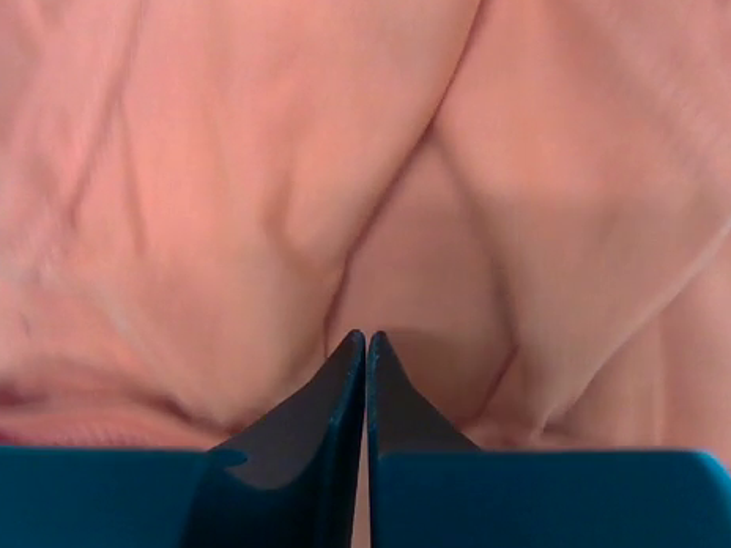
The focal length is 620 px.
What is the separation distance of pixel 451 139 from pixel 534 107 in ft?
0.07

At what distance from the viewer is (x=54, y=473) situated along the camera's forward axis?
3.3 cm

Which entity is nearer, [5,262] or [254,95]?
[254,95]

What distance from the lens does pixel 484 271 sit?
0.15 metres

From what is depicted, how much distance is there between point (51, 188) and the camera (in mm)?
169

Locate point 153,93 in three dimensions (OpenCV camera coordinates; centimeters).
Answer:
(-5.4, -4.6, 16.1)

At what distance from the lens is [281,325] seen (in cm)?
16.3

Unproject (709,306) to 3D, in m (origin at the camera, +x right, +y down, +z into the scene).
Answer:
(0.085, 0.008, 0.147)

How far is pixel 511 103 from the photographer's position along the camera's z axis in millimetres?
144

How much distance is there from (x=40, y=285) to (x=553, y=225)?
0.14 meters

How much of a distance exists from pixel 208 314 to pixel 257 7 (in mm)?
78

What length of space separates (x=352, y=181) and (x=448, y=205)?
0.080 ft

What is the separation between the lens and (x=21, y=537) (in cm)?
3.1

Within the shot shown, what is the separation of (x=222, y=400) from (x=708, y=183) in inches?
5.30

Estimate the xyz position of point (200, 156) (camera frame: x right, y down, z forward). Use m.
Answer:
(-0.042, -0.030, 0.159)

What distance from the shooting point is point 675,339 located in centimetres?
15.0

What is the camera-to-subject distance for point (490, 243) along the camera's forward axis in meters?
0.15

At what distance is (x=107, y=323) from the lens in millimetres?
174

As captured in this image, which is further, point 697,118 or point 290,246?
point 290,246

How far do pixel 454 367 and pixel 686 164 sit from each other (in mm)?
74
